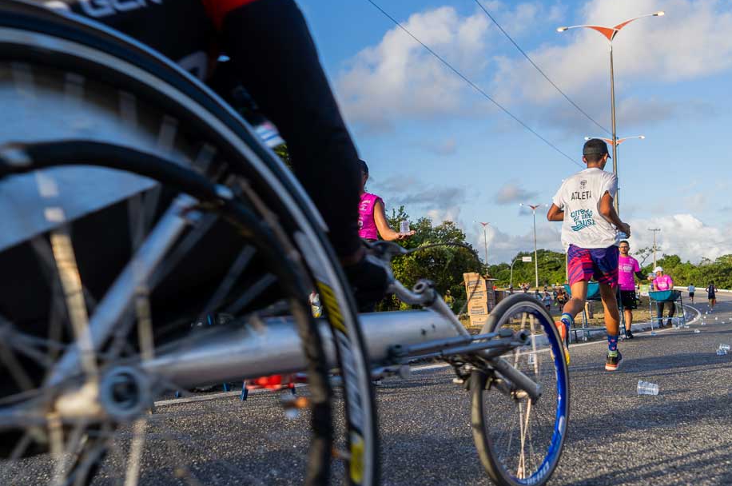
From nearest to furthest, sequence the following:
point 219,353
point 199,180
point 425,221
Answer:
point 199,180 → point 219,353 → point 425,221

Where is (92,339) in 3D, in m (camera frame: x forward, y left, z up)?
(1.00, 0.41, -0.15)

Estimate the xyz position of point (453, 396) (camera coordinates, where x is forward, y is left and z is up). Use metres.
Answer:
(4.52, -0.63, -1.09)

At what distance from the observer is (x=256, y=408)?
14.0 feet

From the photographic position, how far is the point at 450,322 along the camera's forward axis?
208cm

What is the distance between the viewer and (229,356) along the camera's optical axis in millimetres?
1234

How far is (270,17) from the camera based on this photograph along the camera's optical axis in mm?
1282

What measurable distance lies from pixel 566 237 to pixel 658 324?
9807 millimetres

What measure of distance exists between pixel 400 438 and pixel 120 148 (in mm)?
2559

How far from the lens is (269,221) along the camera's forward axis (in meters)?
1.14

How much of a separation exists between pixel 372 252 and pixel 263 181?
0.83m

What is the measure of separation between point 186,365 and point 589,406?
339 cm

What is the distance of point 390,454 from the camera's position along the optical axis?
2.88m

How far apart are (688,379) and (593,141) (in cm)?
235

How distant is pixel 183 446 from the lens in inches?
125

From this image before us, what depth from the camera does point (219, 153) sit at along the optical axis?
3.62ft

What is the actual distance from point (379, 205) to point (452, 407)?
6.01 feet

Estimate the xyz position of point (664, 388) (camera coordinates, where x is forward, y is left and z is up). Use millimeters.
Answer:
(4617, -2229, -1089)

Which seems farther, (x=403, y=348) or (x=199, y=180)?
(x=403, y=348)

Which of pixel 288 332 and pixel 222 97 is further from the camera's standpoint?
pixel 222 97

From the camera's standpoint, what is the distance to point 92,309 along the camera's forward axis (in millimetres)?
1186

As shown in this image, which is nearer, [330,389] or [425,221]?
[330,389]

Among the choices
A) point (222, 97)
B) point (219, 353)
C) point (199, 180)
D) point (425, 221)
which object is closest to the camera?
point (199, 180)
